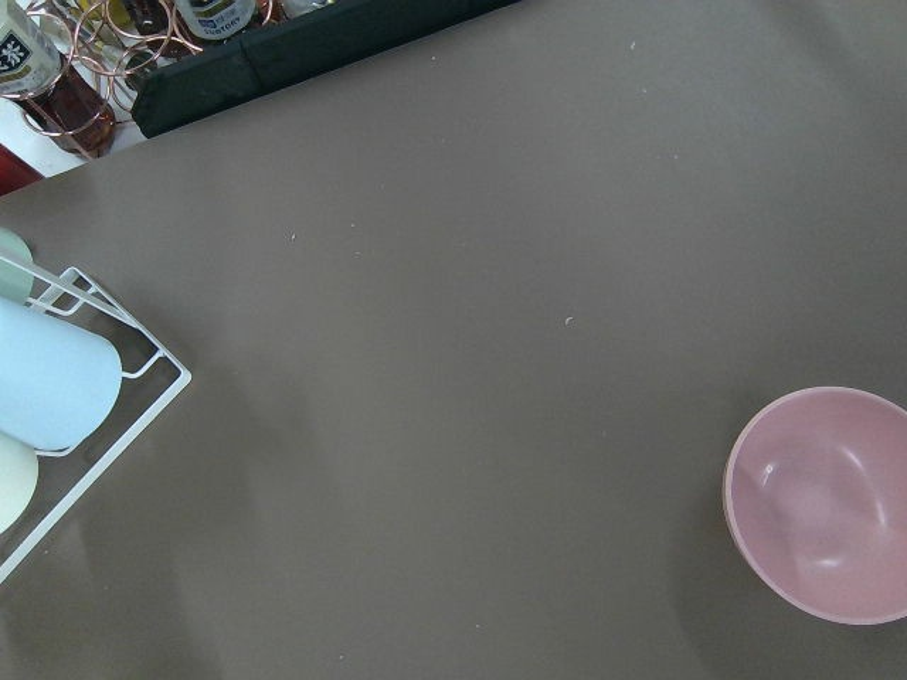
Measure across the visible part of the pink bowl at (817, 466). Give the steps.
Actual size ≈ 13.2 cm
Opposite edges: (814, 388), (814, 614)
Apparent size = 614 − 388 = 226 px
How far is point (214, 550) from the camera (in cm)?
44.0
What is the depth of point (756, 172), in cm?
48.9
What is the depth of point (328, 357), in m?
0.471
